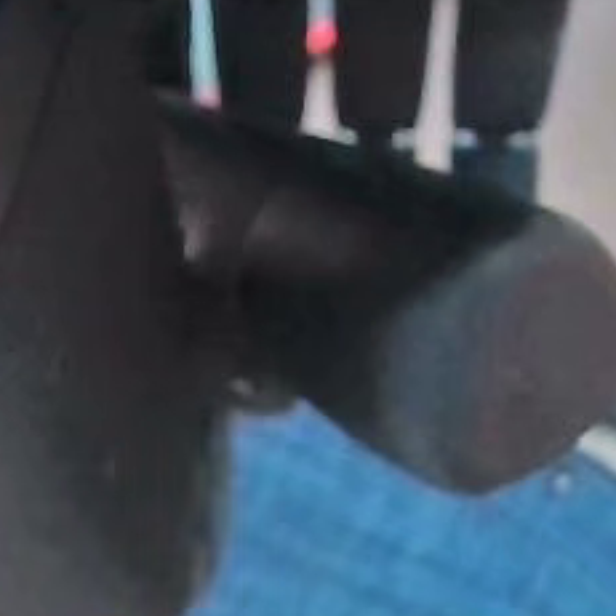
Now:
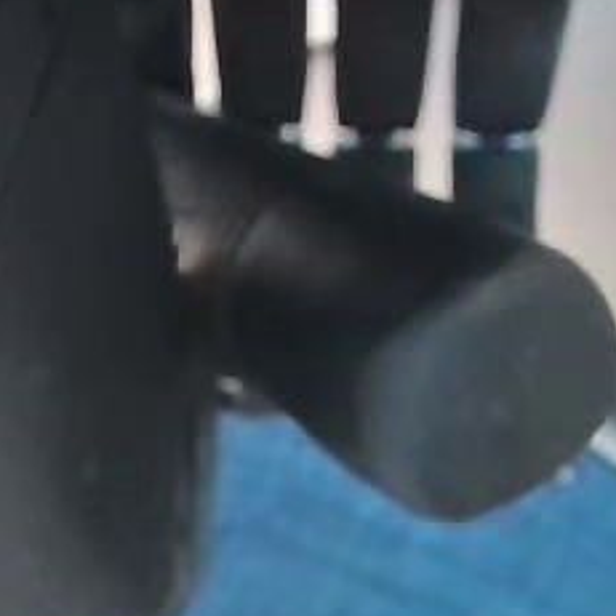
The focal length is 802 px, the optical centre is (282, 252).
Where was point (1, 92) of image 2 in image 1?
on the gripper
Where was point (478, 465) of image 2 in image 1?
on the gripper
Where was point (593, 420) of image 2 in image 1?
on the gripper
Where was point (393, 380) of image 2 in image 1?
moved
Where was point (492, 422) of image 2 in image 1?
on the gripper
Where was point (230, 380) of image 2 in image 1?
on the gripper
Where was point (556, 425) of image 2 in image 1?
on the gripper
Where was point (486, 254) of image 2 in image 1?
on the gripper
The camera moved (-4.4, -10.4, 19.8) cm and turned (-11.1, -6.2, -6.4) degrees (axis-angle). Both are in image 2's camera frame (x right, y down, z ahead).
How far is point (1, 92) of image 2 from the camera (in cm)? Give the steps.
Same point in image 1: it moves with the camera, so can't triangulate
Estimated depth ≈ 6.0 cm
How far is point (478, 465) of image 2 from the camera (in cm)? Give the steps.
Same point in image 1: it moves with the camera, so can't triangulate
Estimated depth ≈ 7.7 cm
